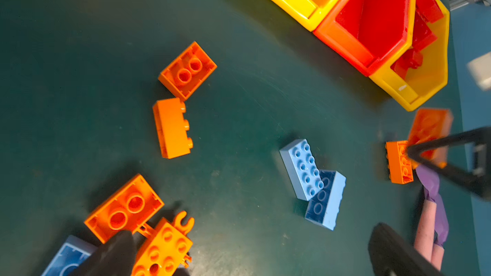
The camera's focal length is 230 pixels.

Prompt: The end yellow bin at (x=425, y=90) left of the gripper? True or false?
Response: False

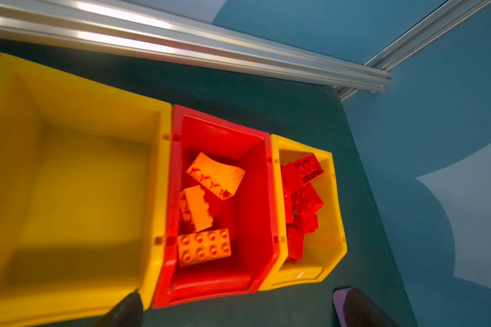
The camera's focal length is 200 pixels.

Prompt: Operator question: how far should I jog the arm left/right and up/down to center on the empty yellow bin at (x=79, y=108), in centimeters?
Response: 14.0 cm to the left, 6.2 cm up

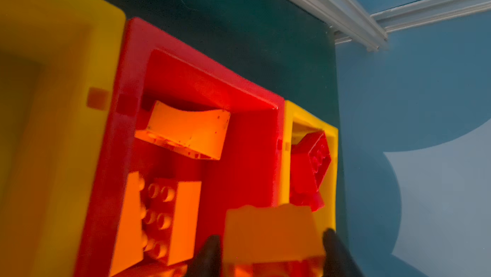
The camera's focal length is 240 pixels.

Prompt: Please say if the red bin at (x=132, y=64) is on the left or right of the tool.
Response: Left

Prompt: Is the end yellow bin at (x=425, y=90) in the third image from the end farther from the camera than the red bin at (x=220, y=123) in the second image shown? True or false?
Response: True

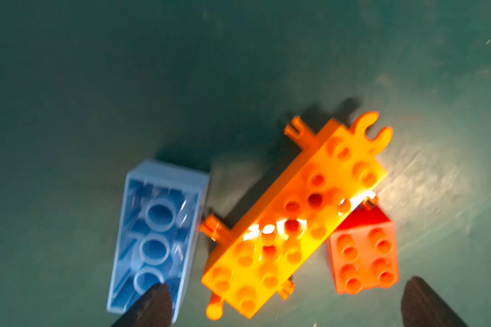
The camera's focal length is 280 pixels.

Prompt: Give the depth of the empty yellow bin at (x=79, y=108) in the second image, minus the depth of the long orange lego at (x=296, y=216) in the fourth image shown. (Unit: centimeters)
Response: 4.9 cm

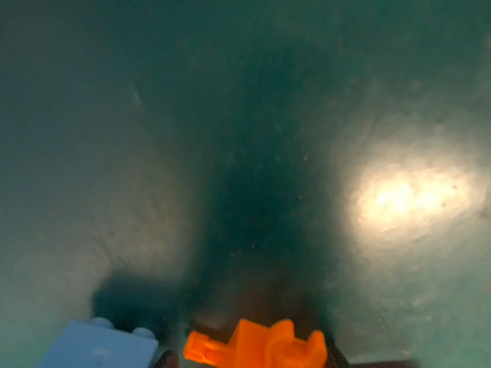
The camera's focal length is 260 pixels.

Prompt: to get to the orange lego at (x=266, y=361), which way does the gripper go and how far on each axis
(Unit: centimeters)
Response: 0.7 cm to the right, 1.6 cm up, 1.1 cm back

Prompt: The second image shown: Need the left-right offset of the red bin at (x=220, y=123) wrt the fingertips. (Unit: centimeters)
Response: 1.9 cm to the left

